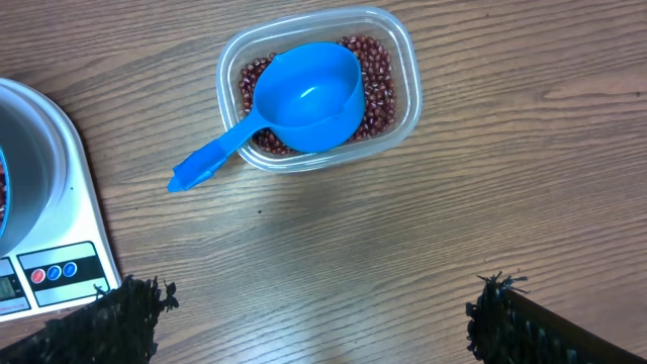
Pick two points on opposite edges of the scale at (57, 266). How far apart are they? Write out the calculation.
Physical size ≈ 18.8 cm
Edges: (60, 110), (60, 308)
Size in the image = 308 - 110 = 198 px
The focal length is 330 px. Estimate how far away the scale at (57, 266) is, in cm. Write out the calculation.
Depth = focal length * physical size / size in the image = 330 * 18.8 / 198 = 31.3 cm
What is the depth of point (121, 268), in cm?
32.7
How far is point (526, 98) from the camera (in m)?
0.351
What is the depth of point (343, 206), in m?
0.343
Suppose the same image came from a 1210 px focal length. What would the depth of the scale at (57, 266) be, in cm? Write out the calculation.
Depth = focal length * physical size / size in the image = 1210 * 18.8 / 198 = 114.9 cm
